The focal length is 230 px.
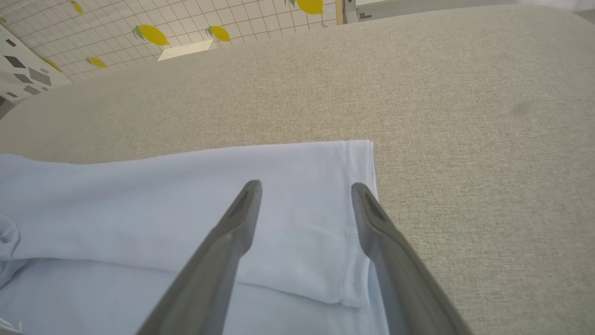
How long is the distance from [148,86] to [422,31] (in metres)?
0.39

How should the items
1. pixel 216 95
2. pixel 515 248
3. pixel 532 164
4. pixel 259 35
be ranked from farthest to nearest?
pixel 259 35, pixel 216 95, pixel 532 164, pixel 515 248

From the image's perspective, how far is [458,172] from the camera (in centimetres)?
17.8

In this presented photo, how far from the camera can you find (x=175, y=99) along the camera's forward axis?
0.30m

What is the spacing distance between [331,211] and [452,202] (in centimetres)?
8.8

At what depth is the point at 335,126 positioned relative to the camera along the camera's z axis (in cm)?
22.3

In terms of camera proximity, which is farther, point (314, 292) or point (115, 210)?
point (115, 210)

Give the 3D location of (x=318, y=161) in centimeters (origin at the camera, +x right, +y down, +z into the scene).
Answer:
(1.8, -0.5, 20.3)

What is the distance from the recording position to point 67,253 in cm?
20.2

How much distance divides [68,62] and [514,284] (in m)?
1.51

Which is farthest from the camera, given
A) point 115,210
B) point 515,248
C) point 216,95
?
point 216,95

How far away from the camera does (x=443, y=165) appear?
18.2 centimetres

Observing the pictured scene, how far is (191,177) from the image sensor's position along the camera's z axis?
222mm

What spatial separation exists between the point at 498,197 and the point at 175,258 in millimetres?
251

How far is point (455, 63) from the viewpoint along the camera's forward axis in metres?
0.24

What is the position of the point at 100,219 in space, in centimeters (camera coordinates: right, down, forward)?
(-19.0, 5.0, 21.4)

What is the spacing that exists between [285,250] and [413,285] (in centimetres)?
12.6

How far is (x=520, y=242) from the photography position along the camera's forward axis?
148 millimetres

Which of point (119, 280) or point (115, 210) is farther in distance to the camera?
point (115, 210)

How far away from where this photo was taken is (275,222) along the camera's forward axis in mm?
187

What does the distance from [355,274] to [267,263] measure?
65 mm

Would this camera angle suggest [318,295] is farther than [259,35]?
No

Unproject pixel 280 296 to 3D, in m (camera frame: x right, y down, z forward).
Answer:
(-0.012, 0.092, 0.163)
